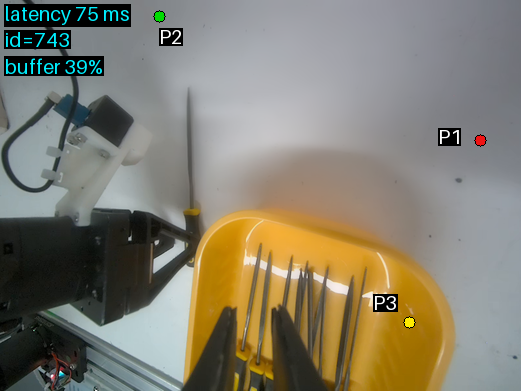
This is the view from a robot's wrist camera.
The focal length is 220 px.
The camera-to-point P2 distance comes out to twenty-two centimetres.
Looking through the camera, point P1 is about sixteen centimetres away.
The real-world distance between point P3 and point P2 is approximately thirty-four centimetres.
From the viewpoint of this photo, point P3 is sixteen centimetres away.
